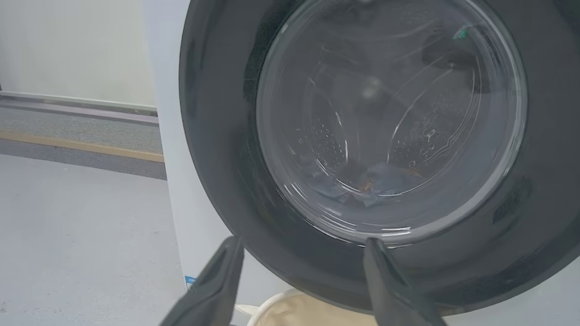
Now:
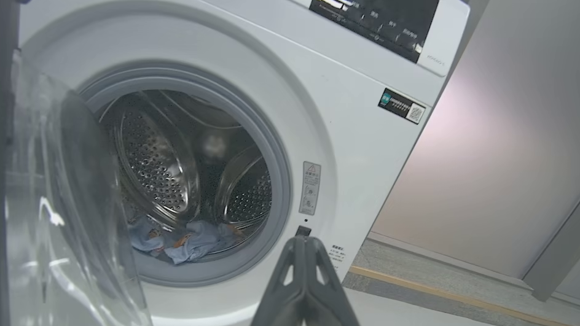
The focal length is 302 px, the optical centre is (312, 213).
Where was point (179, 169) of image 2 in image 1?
[338, 124]
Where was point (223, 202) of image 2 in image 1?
[386, 149]
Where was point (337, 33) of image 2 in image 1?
out of view
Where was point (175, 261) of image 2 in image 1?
[366, 204]
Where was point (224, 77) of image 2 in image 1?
out of view
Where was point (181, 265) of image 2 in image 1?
[371, 208]
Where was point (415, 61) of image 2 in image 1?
out of view
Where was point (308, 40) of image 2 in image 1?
out of view
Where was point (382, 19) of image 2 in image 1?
out of view
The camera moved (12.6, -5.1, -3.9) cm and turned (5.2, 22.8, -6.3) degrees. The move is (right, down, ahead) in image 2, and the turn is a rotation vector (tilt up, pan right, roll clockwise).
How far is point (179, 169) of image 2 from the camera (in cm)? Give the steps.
Match in image 1: (338, 124)
Lens distortion: small
Without the rotation = (338, 124) rotated by (-5.2, -22.8, 6.3) degrees = (224, 147)
Parallax in x = 224 - 179 = 45 px
Pixels from centre = 224 - 312 = -88 px
Depth = (focal length · move right - pixels from centre · move ahead) / parallax = (302 · 12.6 - (-88) · (-3.9)) / 45 = (3805.2 - 343.2) / 45 = 3462 / 45 = 76.9 cm
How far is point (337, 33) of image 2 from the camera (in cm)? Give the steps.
Match in image 1: out of view, so can't triangulate
Estimated depth ≈ 36.4 cm
